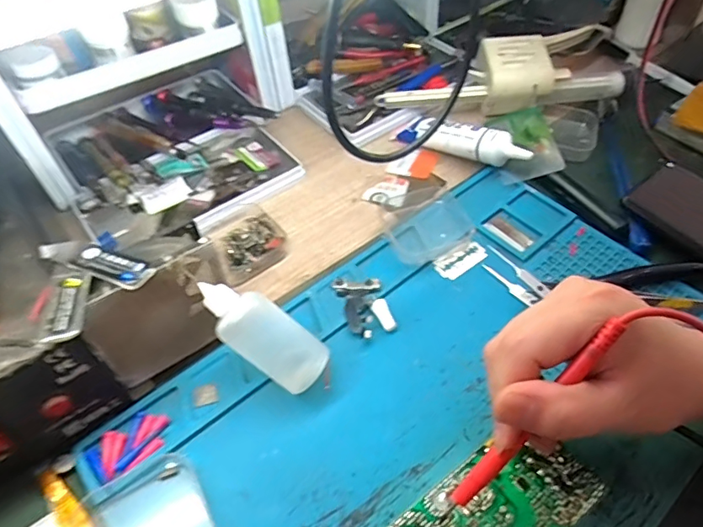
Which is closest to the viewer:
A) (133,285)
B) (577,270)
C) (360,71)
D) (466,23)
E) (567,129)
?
(133,285)

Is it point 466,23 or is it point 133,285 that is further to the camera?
point 466,23

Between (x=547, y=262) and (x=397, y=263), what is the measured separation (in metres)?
0.11

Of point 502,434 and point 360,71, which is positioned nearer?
point 502,434

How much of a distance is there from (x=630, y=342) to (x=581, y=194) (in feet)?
0.74

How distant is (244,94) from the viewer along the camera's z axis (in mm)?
516

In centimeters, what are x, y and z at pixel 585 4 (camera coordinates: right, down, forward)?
(27.6, -30.5, 57.6)

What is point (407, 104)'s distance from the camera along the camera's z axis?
486 mm

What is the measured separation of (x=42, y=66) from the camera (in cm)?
38.0

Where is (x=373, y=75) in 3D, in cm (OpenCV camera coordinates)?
(2.4, -20.2, 54.1)

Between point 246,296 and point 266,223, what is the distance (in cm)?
11.6

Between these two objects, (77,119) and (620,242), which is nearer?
(620,242)

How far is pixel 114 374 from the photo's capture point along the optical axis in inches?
12.01

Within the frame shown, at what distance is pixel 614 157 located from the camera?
0.44 metres

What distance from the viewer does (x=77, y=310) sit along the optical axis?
0.26 meters

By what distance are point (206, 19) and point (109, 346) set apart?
283 mm

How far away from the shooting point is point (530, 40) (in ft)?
1.55

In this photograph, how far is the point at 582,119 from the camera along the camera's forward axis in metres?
0.47

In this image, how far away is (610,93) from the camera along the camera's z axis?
0.48 metres

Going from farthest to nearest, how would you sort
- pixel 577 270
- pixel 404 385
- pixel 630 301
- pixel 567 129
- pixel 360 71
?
pixel 360 71
pixel 567 129
pixel 577 270
pixel 404 385
pixel 630 301

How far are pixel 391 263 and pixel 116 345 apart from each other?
186 millimetres

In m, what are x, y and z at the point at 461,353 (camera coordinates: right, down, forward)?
(0.073, 0.059, 0.329)

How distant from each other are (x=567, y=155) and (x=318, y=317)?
264mm
